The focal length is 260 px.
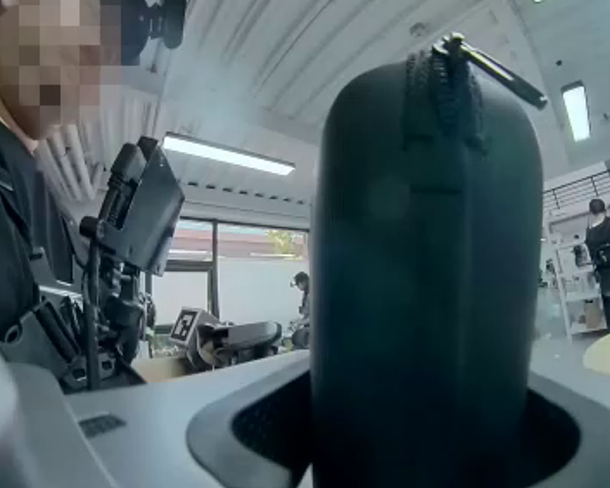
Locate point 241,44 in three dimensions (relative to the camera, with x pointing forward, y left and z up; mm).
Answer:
(1585, 530, 1313)

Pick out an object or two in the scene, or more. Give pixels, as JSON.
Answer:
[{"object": "case", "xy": [415, 293]}]

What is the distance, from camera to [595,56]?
949 millimetres

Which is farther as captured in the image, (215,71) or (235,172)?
(235,172)

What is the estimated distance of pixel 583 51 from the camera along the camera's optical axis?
97.2cm

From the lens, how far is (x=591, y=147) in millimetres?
2210

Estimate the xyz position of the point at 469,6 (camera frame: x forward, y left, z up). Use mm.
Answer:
(1042, -893, 1536)

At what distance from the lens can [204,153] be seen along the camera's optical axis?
2.225 metres

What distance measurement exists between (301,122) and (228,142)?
838 millimetres

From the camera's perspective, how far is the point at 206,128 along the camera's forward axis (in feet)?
8.254

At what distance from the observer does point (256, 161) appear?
2.397 meters

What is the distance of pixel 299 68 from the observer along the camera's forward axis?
1.786 meters

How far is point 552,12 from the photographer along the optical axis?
833 mm

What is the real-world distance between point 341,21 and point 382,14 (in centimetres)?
27.2

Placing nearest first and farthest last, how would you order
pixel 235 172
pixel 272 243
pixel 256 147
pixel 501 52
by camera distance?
pixel 501 52
pixel 256 147
pixel 235 172
pixel 272 243

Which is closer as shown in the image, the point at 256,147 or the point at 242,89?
the point at 242,89

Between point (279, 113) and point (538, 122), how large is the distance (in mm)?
2883

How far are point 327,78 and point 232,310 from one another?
11.034ft
